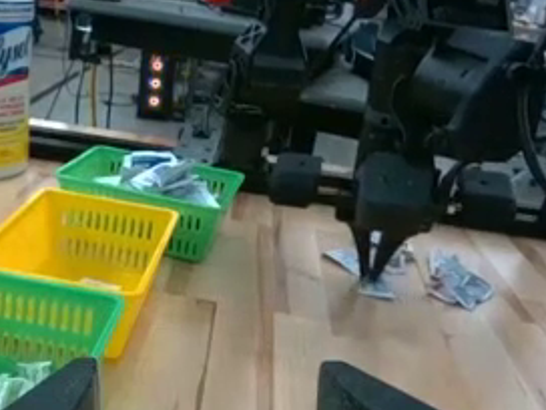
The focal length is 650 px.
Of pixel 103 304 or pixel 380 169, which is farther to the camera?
pixel 380 169

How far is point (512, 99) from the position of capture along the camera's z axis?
0.452 metres

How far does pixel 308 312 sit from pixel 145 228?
150 millimetres

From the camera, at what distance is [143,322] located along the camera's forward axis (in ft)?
1.564

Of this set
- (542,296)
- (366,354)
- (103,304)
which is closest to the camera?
(103,304)

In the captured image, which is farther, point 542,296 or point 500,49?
point 542,296

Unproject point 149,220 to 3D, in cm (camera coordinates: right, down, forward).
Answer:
(-10.1, 1.2, 52.0)

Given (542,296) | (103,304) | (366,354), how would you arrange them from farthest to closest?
(542,296)
(366,354)
(103,304)

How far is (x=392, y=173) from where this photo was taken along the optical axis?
19.86 inches

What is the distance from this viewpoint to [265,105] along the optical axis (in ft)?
2.343

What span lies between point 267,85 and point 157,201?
0.658 ft

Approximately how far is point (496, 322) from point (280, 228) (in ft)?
0.747

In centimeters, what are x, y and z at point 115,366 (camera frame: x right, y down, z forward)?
(-10.5, 10.8, 41.9)

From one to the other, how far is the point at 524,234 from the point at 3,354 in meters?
0.630

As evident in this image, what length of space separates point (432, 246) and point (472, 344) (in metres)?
0.193

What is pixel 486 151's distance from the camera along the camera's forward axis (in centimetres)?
46.1

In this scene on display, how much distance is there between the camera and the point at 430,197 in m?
0.509

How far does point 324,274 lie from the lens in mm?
614

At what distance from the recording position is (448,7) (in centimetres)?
46.3

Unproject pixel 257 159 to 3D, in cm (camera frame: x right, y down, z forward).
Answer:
(-2.1, -5.1, 76.8)

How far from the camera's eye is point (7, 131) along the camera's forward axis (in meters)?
0.691

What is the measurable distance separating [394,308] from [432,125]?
166mm

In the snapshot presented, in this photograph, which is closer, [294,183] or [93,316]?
[93,316]
